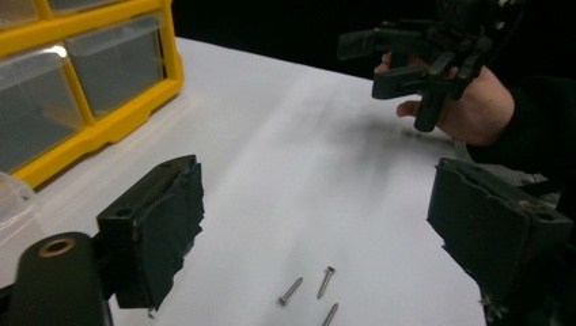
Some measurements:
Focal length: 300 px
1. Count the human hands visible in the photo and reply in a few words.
One hand
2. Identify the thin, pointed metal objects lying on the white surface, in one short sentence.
They are screws.
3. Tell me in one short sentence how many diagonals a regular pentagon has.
A regular pentagon has five diagonals.
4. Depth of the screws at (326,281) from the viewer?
21.7 centimetres
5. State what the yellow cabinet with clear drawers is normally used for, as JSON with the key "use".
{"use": "storing and organizing small parts"}
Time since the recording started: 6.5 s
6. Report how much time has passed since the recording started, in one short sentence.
6.5 s have passed since the recording started.
